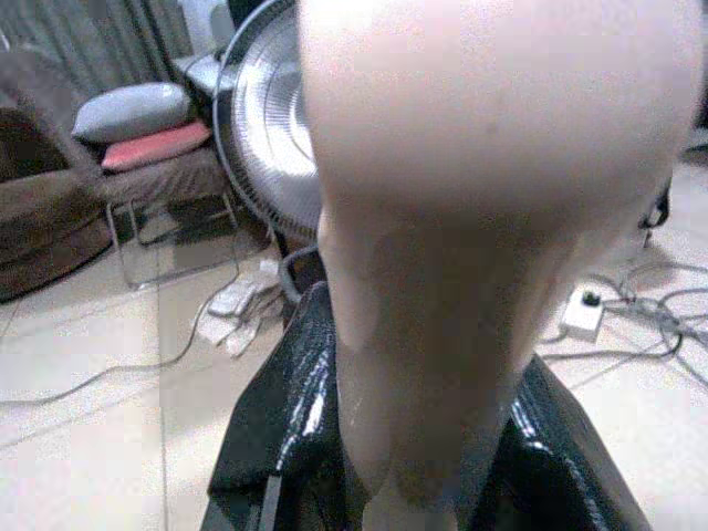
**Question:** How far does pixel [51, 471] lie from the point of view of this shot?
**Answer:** 90.2 cm or so.

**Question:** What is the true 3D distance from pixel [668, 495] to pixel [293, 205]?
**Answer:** Somewhere around 75.7 cm.

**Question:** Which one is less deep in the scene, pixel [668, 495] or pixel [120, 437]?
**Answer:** The nearer one is pixel [668, 495].

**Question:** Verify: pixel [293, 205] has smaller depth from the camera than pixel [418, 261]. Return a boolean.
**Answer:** false

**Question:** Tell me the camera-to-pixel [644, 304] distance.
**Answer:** About 101.9 cm from the camera.

